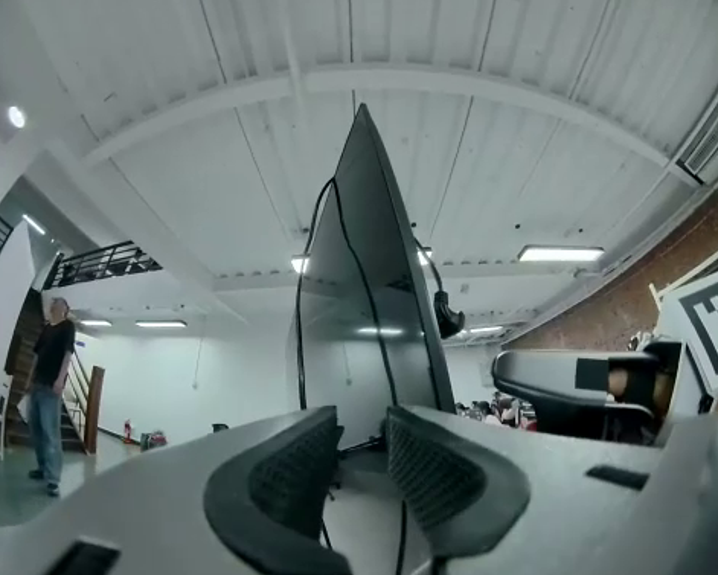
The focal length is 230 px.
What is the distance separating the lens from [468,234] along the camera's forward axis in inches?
90.43

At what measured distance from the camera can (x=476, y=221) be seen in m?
2.129

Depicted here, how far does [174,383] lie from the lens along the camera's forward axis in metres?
3.270

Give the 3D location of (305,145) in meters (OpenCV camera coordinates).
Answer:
(-0.358, -0.953, 1.400)

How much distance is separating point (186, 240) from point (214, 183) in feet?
2.984

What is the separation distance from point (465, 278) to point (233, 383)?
3824 millimetres

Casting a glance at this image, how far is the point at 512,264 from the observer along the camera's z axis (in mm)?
2773

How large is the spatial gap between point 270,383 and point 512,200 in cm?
397.5

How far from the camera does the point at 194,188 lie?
158.9cm

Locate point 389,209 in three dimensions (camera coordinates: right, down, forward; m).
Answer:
(0.026, -0.067, 0.191)

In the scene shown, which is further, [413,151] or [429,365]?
[413,151]

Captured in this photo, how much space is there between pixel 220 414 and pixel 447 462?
4245mm

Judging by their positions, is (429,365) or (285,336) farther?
(285,336)

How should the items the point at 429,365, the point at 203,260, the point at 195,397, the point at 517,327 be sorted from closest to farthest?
the point at 429,365, the point at 203,260, the point at 195,397, the point at 517,327

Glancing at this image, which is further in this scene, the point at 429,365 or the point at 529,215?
the point at 529,215

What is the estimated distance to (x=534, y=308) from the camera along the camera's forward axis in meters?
4.480

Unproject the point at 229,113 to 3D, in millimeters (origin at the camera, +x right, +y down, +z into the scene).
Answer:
(-806, -1093, 1144)

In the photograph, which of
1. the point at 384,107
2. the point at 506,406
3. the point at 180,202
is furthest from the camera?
the point at 506,406

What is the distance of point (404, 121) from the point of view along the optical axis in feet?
4.283

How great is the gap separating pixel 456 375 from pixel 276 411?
12.088ft

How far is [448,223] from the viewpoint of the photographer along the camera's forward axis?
2.157m

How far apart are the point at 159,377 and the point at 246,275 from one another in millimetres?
2921

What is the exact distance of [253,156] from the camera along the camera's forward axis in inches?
56.80
